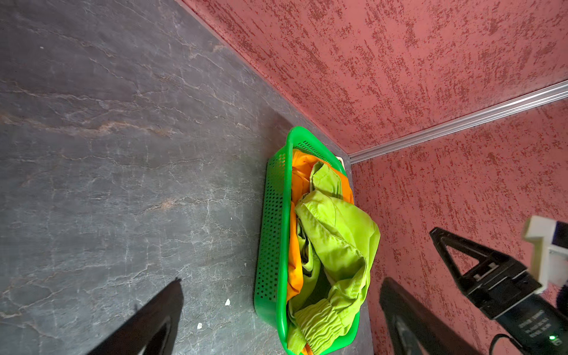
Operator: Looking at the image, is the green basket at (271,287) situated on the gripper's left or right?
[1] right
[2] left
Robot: 2
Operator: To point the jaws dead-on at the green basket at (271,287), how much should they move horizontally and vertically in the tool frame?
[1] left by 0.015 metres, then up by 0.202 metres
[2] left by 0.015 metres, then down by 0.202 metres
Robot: 2
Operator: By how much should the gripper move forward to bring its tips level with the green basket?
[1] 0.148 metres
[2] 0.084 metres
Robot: 1
